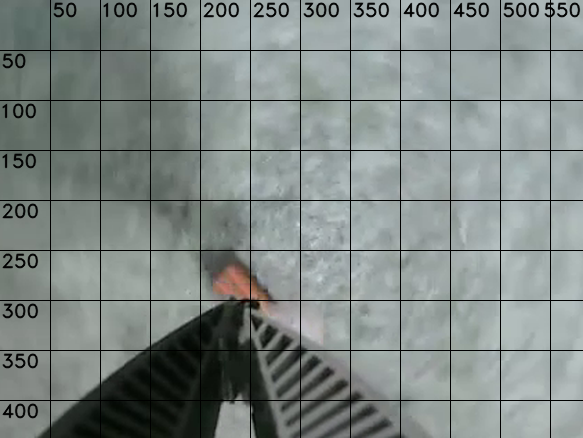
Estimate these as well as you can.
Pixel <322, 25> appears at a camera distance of 5.7 inches.
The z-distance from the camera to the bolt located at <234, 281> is 6.1 inches.
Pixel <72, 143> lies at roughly 6.0 inches from the camera.
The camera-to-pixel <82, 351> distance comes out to 6.3 inches.
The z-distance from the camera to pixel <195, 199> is 6.0 inches.
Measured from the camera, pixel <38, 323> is 6.3 inches away.
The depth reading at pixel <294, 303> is 6.1 inches.
